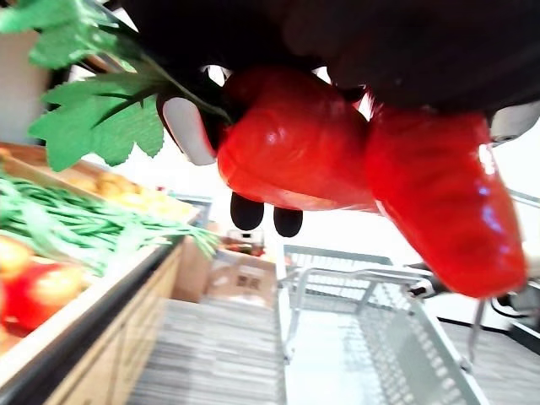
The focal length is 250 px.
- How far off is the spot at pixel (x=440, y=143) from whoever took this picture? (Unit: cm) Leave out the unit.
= 6.2
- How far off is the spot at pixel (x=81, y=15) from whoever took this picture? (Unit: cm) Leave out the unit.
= 10.3
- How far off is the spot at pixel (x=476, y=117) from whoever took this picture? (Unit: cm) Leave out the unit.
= 6.2
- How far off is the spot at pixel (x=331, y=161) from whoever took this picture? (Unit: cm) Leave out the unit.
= 8.1
